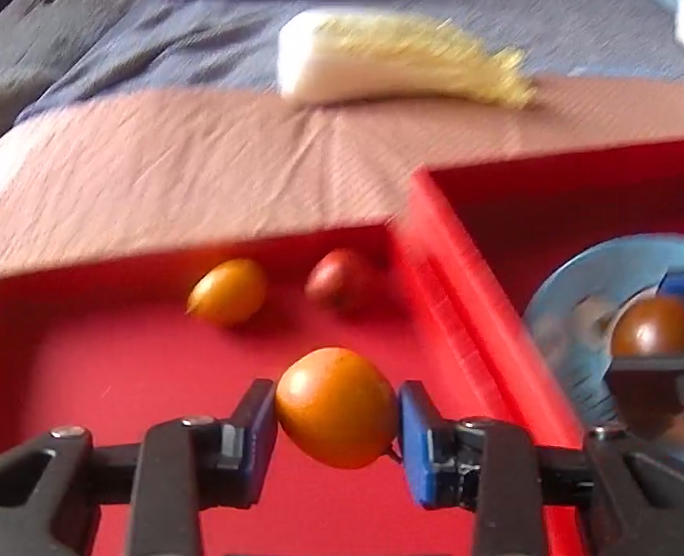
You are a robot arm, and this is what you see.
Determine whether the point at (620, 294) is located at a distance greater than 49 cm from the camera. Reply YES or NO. NO.
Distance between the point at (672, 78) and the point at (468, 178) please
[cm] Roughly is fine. Roughly 43 cm.
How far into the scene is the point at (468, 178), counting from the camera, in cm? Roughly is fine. Roughly 33 cm.
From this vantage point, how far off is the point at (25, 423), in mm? Roughly 261 mm.
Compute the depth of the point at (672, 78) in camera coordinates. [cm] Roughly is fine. Roughly 58 cm.
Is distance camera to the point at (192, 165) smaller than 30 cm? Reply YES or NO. NO.
